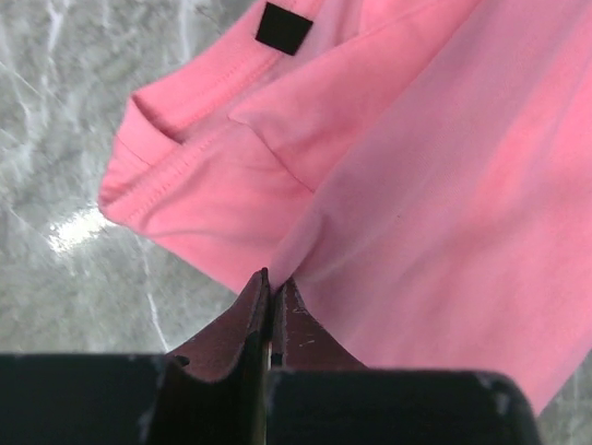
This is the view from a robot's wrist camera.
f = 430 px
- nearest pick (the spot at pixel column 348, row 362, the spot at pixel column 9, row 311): the spot at pixel column 348, row 362
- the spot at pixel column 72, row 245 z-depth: 0.194m
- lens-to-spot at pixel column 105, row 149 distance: 0.189m
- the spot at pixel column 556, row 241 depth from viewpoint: 0.186m
